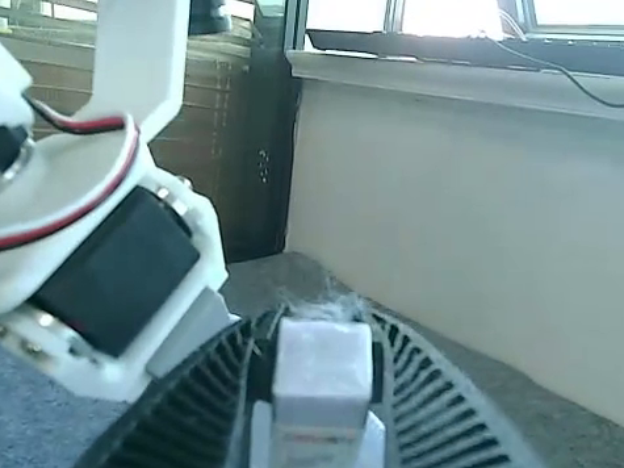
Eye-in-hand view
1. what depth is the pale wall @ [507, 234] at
54.0 cm
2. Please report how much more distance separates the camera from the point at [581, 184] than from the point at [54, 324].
35.3 cm
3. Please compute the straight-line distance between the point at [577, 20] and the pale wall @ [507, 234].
27.4 cm
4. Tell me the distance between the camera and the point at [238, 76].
71.0 cm
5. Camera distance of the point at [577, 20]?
62.7 cm
